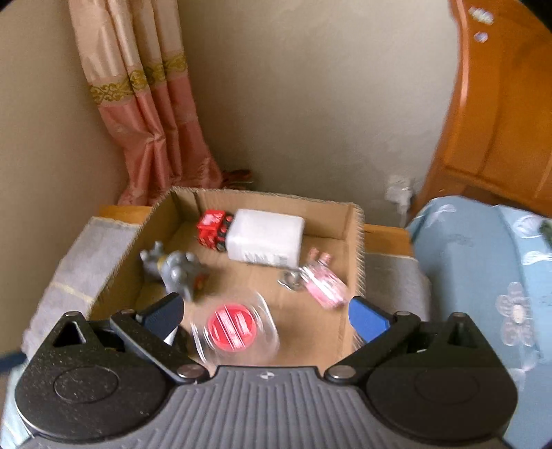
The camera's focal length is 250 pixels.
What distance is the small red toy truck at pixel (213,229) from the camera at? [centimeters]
Approximately 32.0 cm.

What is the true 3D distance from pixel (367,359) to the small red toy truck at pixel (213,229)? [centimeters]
About 27.9 cm.

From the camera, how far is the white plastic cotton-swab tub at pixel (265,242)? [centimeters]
It's roughly 29.3 cm from the lens.

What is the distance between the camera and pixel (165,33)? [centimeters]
About 43.2 cm from the camera.

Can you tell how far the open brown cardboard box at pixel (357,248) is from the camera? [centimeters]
It's about 25.2 cm away.

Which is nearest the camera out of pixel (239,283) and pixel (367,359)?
That's pixel (367,359).

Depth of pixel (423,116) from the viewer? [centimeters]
Looks like 60.7 cm.

